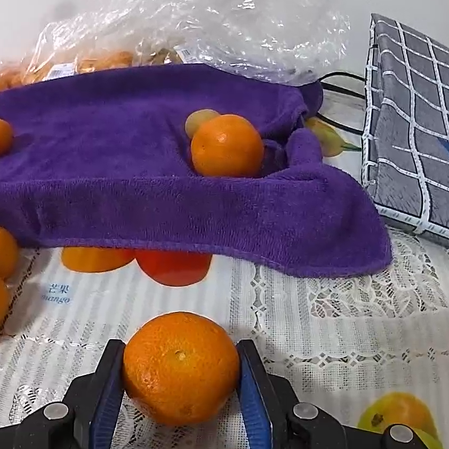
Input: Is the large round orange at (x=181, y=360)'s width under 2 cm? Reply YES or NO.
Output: NO
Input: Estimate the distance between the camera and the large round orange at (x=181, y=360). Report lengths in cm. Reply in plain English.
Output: Relative to the camera, the large round orange at (x=181, y=360) sits at a depth of 9.5 cm.
